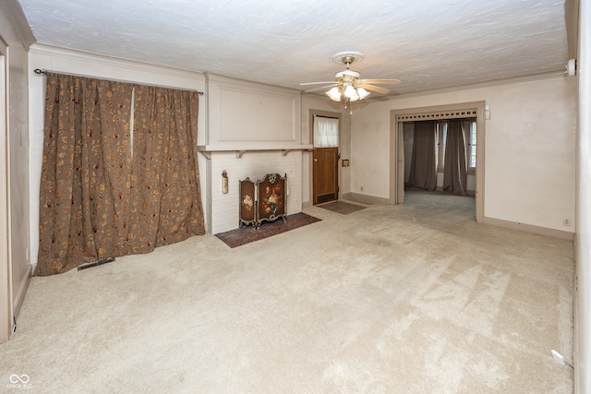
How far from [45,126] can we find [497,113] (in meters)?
6.31

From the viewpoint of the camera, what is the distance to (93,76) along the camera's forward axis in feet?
11.1

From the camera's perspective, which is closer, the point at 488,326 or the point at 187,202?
the point at 488,326

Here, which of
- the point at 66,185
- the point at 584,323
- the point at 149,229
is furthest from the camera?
the point at 149,229

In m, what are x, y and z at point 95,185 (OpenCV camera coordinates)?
(-2.40, -0.14, 3.43)

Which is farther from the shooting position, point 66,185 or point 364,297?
point 66,185

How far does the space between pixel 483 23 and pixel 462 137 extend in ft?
19.4

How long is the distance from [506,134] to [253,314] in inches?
192

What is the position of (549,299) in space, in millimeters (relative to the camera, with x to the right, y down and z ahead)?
(2266, 913, 2549)

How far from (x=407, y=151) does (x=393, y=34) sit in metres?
6.92

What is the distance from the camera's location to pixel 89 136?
3.34 m

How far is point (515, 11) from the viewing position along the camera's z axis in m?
2.34

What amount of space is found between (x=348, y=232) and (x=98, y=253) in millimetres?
3387

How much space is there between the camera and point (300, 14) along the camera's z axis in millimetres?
2363

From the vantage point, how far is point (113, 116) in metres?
3.47

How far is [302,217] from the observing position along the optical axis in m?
5.49

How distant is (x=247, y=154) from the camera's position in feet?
16.0

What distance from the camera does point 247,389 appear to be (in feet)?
5.38

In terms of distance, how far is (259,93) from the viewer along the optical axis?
16.2 feet

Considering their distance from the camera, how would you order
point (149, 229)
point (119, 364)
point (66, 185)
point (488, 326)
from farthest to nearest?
point (149, 229) > point (66, 185) > point (488, 326) > point (119, 364)

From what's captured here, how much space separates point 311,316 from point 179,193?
9.00 ft

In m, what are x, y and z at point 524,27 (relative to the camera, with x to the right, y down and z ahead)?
(2.12, -1.57, 2.64)

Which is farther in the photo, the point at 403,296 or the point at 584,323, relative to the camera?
the point at 403,296
